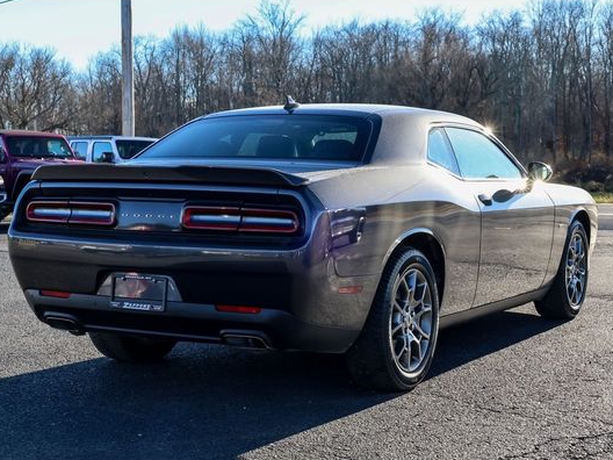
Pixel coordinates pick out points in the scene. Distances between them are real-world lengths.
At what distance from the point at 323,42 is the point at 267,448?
7317 centimetres

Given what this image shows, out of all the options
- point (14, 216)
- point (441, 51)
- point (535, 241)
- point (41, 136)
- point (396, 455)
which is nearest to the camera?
point (396, 455)

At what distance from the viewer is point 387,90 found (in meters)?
72.0

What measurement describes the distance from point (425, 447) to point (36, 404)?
194 cm

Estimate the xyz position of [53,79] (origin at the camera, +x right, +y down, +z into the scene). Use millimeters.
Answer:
(-21857, -13011, 76452)

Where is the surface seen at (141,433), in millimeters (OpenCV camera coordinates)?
(-730, 899, 3871)

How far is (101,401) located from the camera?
442 cm

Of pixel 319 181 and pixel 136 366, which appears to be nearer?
pixel 319 181

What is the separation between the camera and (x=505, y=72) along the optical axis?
7303 cm

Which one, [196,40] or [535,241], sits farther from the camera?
[196,40]

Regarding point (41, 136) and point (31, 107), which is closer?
point (41, 136)

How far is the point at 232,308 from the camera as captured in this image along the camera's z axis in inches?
158

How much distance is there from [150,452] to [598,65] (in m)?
73.5

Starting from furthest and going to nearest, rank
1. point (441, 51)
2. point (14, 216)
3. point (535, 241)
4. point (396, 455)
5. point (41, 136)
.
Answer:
point (441, 51), point (41, 136), point (535, 241), point (14, 216), point (396, 455)

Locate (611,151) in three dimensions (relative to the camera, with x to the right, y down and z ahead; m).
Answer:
(24.56, -6.31, 71.32)

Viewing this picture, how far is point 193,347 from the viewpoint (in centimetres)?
576

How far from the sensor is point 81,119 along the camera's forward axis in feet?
254

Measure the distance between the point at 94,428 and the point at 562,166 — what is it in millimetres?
60424

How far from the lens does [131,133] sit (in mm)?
22448

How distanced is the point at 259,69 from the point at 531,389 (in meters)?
70.3

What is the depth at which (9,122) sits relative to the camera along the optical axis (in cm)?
7261

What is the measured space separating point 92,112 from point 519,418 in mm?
77877

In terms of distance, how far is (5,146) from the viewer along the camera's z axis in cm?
1817
